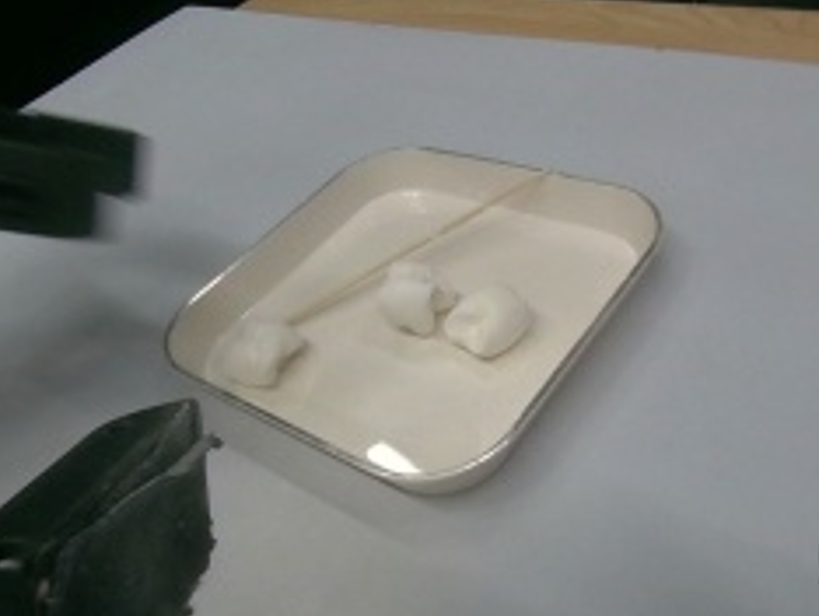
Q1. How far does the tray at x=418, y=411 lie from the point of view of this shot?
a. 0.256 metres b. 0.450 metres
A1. a. 0.256 metres

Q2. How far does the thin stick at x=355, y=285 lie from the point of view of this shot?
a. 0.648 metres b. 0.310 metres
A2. b. 0.310 metres

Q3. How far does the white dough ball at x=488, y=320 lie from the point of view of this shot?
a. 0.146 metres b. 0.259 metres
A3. b. 0.259 metres

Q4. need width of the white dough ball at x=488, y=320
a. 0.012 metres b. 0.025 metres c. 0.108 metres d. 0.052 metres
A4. b. 0.025 metres

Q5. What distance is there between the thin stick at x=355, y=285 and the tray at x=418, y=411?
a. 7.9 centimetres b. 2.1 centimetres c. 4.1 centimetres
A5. a. 7.9 centimetres

